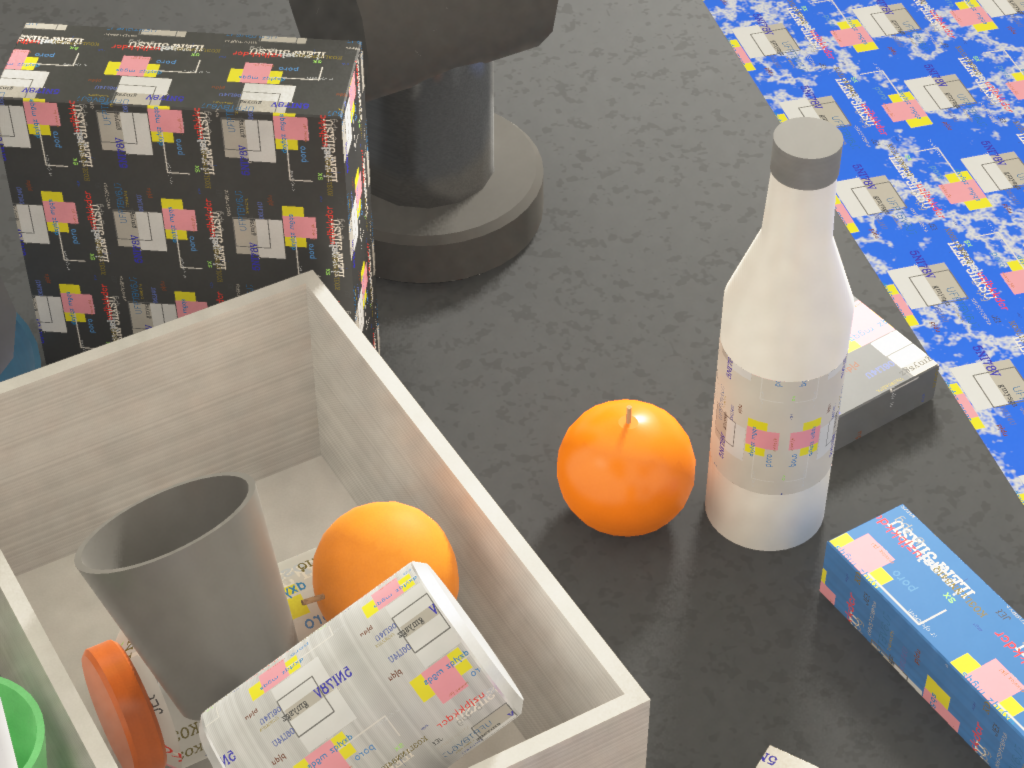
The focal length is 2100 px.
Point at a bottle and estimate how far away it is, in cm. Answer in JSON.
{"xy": [782, 353], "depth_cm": 95.1}
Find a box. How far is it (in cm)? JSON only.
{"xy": [183, 175], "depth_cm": 99.2}
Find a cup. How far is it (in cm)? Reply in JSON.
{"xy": [196, 589], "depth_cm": 82.9}
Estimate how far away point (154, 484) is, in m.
1.04
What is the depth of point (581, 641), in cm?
84.7
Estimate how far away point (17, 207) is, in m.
1.02
